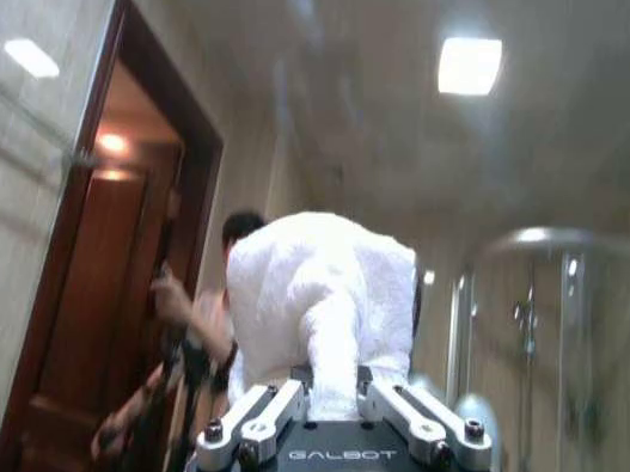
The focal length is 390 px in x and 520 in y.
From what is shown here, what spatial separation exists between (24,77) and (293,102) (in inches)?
49.59

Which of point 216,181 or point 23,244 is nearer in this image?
point 23,244

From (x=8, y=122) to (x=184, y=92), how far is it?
792mm

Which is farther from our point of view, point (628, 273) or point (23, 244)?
point (628, 273)

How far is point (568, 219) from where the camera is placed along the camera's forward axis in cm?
251.7

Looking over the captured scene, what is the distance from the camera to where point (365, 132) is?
7.133ft

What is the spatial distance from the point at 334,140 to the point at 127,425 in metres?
1.55

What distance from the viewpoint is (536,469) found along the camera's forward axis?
2.33m

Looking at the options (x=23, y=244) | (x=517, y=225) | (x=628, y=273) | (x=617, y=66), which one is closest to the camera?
(x=23, y=244)

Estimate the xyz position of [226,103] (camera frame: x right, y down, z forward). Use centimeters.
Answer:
(-47.8, -53.6, 207.7)

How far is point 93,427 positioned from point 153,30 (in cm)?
134.2

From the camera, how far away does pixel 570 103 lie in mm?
1718

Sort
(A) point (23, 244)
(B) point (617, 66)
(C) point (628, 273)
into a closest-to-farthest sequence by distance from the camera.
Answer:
(A) point (23, 244), (B) point (617, 66), (C) point (628, 273)

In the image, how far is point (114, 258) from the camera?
1.92 m

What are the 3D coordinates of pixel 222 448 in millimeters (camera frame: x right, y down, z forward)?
(-32, 56, 132)

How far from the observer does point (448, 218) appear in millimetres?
2814

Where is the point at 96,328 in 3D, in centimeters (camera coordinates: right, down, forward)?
(-107.3, 33.7, 185.1)

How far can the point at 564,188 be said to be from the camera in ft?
7.38

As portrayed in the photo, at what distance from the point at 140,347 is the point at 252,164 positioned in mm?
893

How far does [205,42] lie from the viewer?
182.8 centimetres

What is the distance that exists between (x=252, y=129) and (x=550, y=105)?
1.46 meters

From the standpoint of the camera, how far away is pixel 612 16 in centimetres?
135.8

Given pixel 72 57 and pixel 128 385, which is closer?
pixel 72 57
